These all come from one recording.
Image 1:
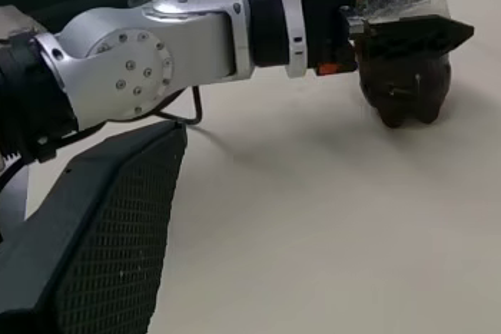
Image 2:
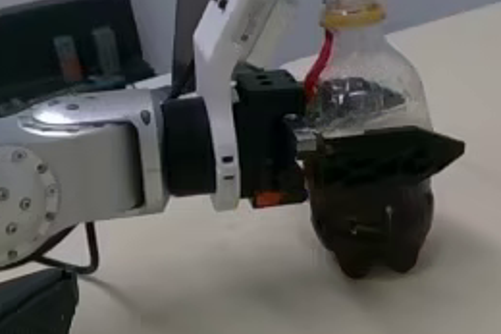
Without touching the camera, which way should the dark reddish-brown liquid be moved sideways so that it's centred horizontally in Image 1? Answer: Left
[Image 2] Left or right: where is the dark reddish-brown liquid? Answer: Right
